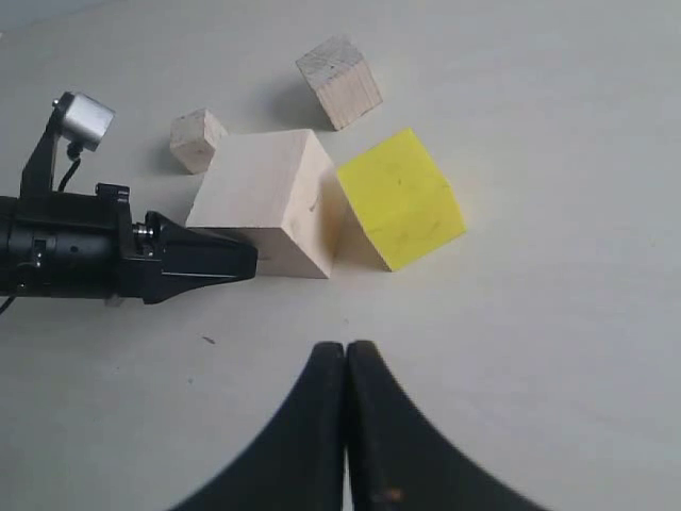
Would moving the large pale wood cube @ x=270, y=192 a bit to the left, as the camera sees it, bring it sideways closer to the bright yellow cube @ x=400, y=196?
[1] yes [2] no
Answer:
2
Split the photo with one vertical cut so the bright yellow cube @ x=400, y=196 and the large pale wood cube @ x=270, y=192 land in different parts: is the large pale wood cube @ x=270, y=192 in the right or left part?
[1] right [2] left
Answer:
2
